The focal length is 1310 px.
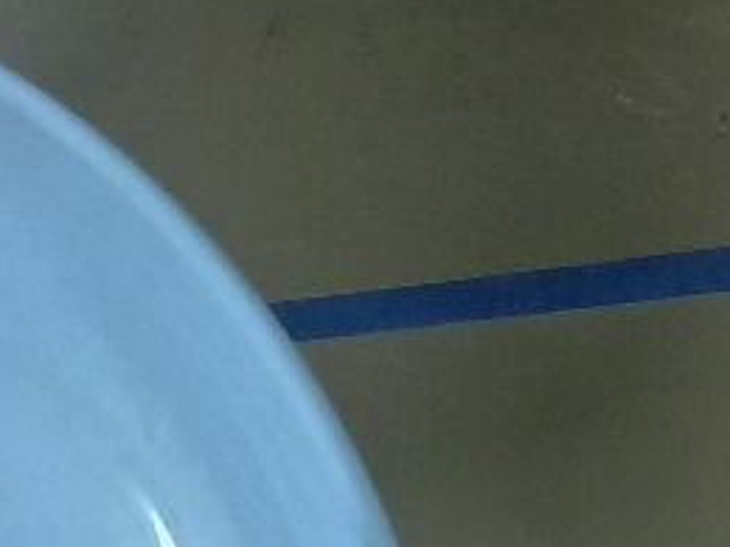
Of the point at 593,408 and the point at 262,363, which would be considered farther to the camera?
the point at 593,408

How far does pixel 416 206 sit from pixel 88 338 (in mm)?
137

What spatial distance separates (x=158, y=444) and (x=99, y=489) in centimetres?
1.1

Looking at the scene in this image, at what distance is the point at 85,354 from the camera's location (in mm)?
169

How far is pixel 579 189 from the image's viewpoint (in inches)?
11.43

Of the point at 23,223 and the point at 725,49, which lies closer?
the point at 23,223

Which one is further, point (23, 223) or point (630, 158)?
point (630, 158)

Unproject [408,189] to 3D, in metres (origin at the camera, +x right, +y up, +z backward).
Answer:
(0.010, 0.019, -0.294)

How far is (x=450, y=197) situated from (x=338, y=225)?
0.026 metres

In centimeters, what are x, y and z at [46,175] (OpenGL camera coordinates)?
(-4.0, 1.2, -16.3)

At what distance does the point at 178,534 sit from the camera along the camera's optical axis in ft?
0.561

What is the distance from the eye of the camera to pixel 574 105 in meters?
0.288

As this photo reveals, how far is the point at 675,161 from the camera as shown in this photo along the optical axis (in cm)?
28.8

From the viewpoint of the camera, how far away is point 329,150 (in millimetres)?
295

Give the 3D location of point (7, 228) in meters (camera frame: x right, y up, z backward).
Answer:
(-0.046, 0.006, -0.166)

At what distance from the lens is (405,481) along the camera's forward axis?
0.302 meters

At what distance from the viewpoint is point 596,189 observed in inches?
11.41

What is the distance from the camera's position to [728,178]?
0.287 m

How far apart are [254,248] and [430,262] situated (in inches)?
1.60
